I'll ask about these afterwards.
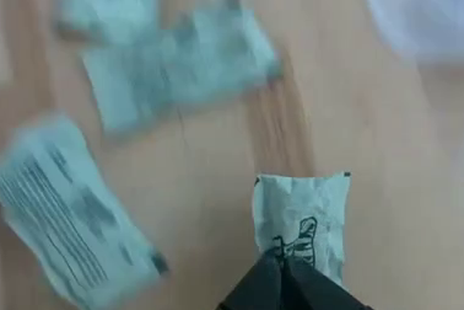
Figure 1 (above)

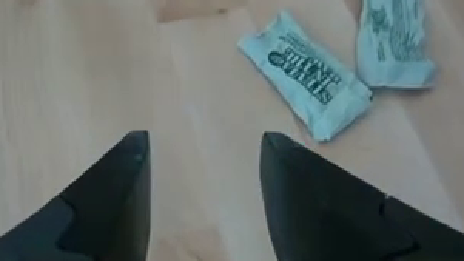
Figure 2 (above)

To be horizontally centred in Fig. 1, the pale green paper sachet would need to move right.
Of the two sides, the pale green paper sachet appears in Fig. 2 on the right.
